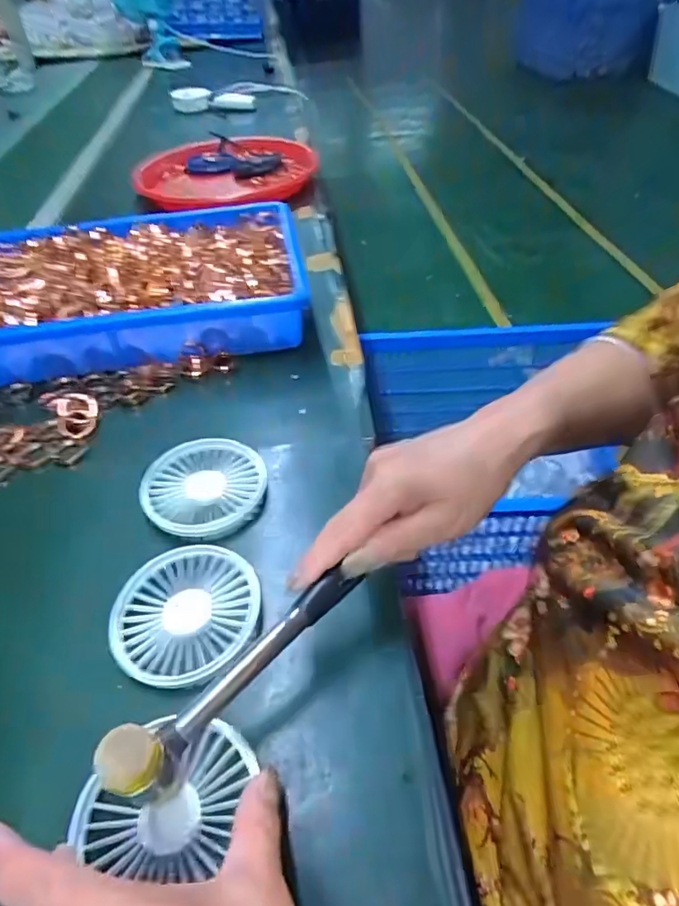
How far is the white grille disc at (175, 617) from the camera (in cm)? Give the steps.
Edge pixels: (109, 617), (261, 617)
Physical size ≈ 9.3 cm
Apparent size = 261 - 109 = 152 px
Focal length ≈ 530 px
Distance = focal length * physical size / apparent size = 530 * 9.3 / 152 = 32.4 cm
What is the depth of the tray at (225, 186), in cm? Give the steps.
Edge pixels: (131, 181), (319, 163)
Physical size ≈ 29.5 cm
Apparent size = sqrt((319 - 131)^2 + (181 - 163)^2) = 189 px
Distance = focal length * physical size / apparent size = 530 * 29.5 / 189 = 82.7 cm
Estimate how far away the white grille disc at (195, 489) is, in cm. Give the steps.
Edge pixels: (138, 489), (267, 489)
Physical size ≈ 9.7 cm
Apparent size = 267 - 138 = 129 px
Distance = focal length * physical size / apparent size = 530 * 9.7 / 129 = 39.9 cm
